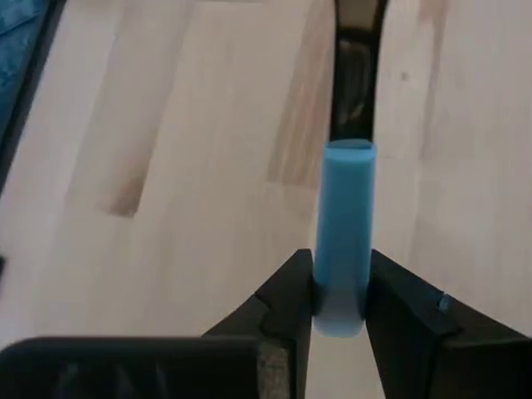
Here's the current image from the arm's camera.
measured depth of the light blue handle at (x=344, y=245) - 7.8cm
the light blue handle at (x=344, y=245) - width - 1.1cm
